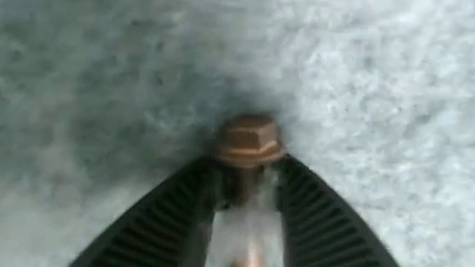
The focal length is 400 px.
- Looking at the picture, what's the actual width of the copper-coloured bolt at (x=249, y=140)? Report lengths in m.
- ~0.020 m
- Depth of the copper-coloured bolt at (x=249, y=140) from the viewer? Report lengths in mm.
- ~112 mm
